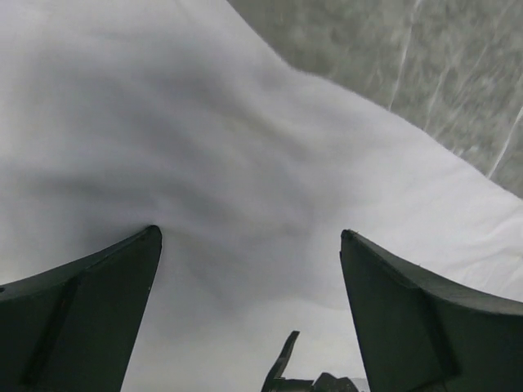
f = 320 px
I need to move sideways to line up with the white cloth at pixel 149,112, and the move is 4 centimetres left.
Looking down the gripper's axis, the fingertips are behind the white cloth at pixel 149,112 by 3 centimetres.
